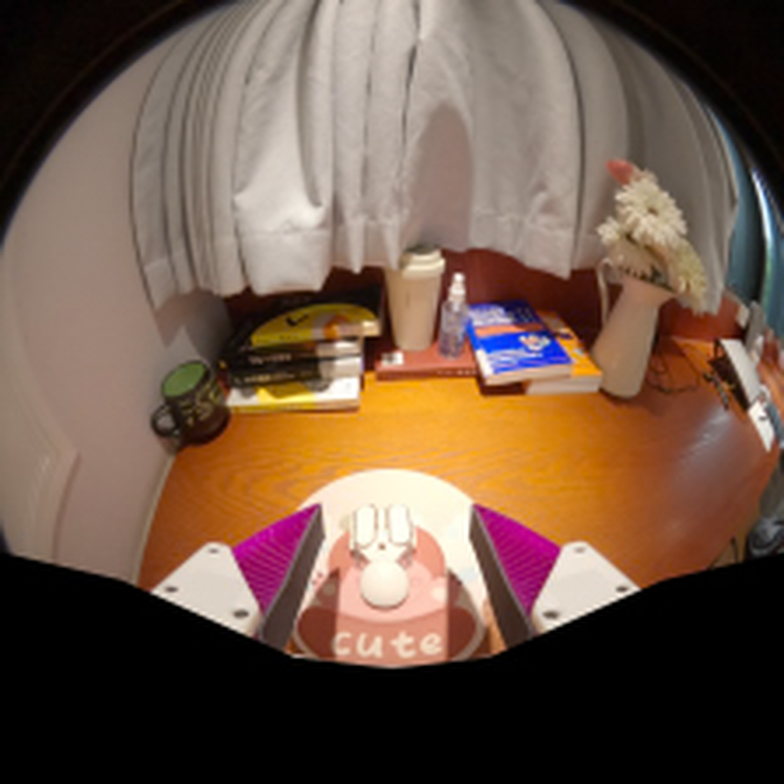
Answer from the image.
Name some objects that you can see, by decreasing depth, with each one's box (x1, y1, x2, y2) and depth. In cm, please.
- red book: [371, 340, 476, 382]; 48.0 cm
- blue book: [466, 301, 570, 385]; 46.9 cm
- black book: [224, 357, 364, 388]; 44.4 cm
- black book: [220, 336, 364, 368]; 44.2 cm
- clear spray bottle: [438, 273, 469, 357]; 43.0 cm
- orange book: [525, 312, 602, 396]; 42.7 cm
- white flower vase: [592, 276, 676, 399]; 40.0 cm
- dark green mug: [150, 360, 231, 448]; 35.7 cm
- white flower: [598, 217, 626, 248]; 29.5 cm

